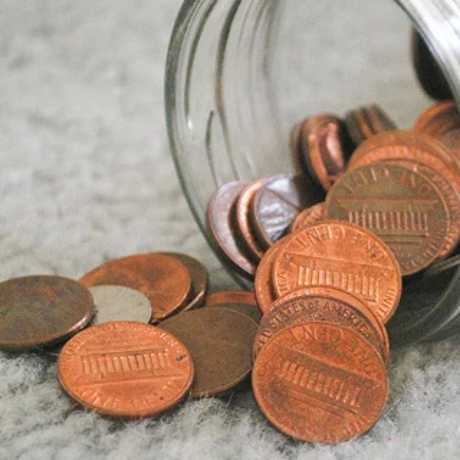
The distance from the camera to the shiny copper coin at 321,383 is 20.9 centimetres.
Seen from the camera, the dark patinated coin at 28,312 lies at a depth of 22.8 centimetres.
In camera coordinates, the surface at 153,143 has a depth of 29.9 centimetres.
